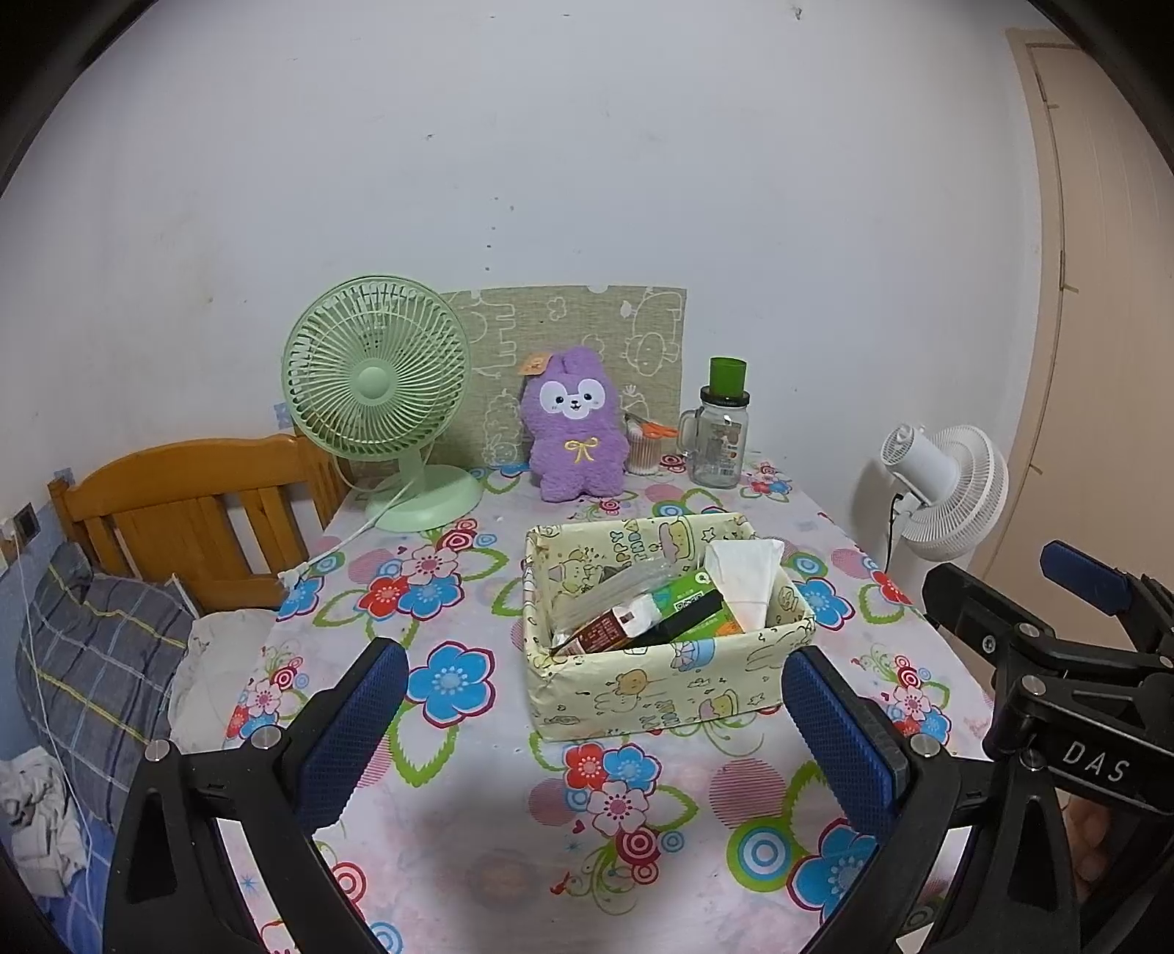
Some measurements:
direct distance the white floor fan at pixel (952, 472)–the pale yellow cartoon-printed box at pixel (679, 684) = 75.9 centimeters
direct distance the purple plush bunny at pixel (572, 402)–the green desk fan at pixel (376, 359) = 28.0 centimeters
estimated width of the purple plush bunny at pixel (572, 402) = 12.3 centimeters
the green desk fan at pixel (376, 359) camera depth = 40.6 centimeters
